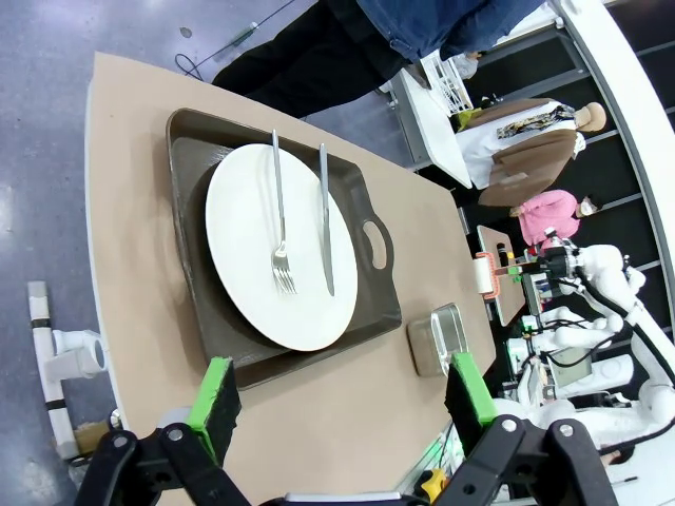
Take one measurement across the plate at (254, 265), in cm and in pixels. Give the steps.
Actual size ≈ 24.9 cm
Edge pixels: (235, 150), (327, 345)
Size in the image = sqrt((327 - 235)^2 + (345 - 150)^2) = 216 px
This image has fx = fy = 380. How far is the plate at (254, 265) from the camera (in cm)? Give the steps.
Distance from the camera = focal length * actual size / size in the image = 380 * 24.9 / 216 = 43.8 cm
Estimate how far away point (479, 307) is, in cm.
115.5
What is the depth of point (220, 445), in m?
0.111
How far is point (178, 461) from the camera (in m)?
0.083
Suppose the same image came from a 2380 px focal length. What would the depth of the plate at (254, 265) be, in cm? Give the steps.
Distance from the camera = focal length * actual size / size in the image = 2380 * 24.9 / 216 = 274.4 cm
